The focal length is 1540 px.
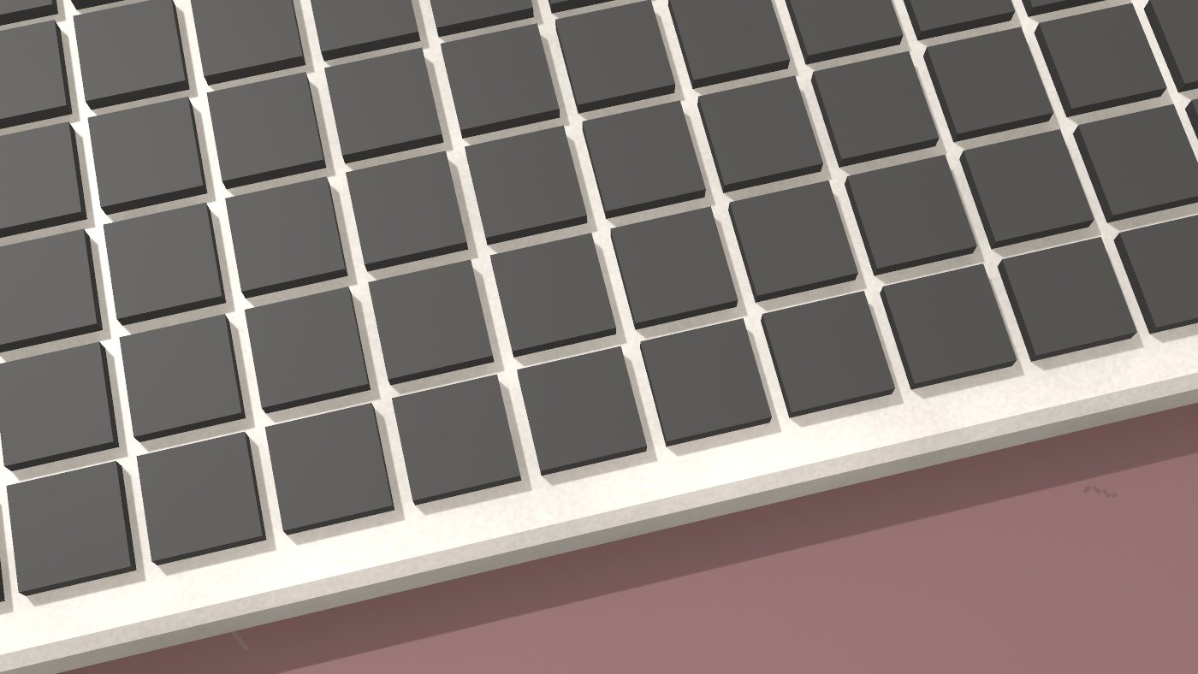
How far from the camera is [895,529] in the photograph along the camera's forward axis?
23.9cm

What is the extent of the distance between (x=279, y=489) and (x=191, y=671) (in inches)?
1.30

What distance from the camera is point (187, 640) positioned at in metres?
0.230

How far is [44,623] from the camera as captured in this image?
0.723ft

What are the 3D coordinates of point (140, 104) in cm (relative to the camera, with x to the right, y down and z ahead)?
(-7.4, -3.7, 24.8)

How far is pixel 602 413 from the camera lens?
8.96 inches

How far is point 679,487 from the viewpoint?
0.227 meters

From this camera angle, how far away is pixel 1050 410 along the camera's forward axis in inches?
9.10

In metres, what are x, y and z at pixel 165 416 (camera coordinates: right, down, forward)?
(-0.064, 0.012, 0.228)

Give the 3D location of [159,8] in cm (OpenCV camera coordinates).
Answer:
(-7.1, -5.4, 25.1)

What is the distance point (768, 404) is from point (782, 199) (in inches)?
1.28

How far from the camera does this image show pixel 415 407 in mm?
228

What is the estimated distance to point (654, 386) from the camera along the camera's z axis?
0.229m

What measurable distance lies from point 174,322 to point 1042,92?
0.141 m

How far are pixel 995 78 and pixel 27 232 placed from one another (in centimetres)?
15.5

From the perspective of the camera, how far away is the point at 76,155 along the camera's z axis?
244 mm

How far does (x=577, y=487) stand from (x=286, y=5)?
0.093 meters

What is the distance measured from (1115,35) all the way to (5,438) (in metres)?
0.183
